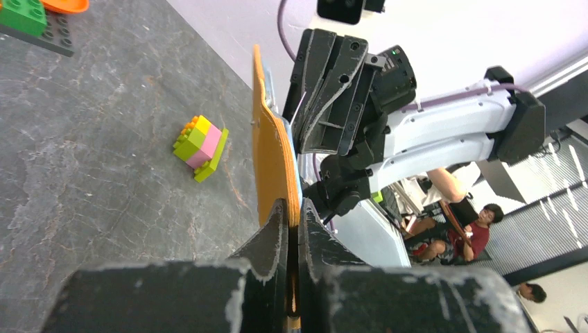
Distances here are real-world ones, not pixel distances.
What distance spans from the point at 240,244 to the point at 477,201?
411.8cm

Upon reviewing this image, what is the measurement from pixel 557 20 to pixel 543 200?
433.6 cm

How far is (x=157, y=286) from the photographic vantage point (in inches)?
1.26

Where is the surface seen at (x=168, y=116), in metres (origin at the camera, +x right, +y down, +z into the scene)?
(-0.178, -0.070, 0.406)

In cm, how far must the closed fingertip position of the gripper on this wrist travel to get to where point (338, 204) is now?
32.5

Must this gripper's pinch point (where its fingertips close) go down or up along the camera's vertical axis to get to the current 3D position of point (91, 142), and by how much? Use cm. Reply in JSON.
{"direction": "up", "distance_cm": 4.3}

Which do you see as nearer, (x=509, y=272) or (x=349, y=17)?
(x=349, y=17)

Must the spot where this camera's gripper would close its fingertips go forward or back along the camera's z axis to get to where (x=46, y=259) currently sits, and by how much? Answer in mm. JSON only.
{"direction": "forward", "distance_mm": 67}

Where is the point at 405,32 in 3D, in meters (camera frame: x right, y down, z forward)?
(0.231, -0.292, 0.647)

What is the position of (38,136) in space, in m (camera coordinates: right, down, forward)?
(-0.226, -0.027, 0.257)

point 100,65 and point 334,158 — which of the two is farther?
point 334,158

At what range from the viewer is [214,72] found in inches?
23.11

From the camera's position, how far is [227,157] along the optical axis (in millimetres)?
466

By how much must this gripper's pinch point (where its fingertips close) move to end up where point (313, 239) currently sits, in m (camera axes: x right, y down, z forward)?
(0.006, 0.003, -0.058)

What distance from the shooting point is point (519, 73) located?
0.698 m

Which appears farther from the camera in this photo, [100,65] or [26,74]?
[100,65]

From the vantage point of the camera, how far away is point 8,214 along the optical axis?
21.2cm

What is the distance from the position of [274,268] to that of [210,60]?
2.003ft

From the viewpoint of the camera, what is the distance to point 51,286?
0.210 m

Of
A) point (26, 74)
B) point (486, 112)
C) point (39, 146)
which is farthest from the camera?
point (486, 112)

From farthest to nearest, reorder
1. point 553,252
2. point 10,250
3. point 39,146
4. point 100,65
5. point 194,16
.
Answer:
point 553,252 > point 194,16 > point 100,65 > point 39,146 > point 10,250

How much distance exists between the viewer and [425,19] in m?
0.631

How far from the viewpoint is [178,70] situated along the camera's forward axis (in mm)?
487

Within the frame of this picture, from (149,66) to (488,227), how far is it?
373.5 cm

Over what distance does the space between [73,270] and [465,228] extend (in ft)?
12.201

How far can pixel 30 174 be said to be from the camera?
23.6 centimetres

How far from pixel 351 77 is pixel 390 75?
10.4cm
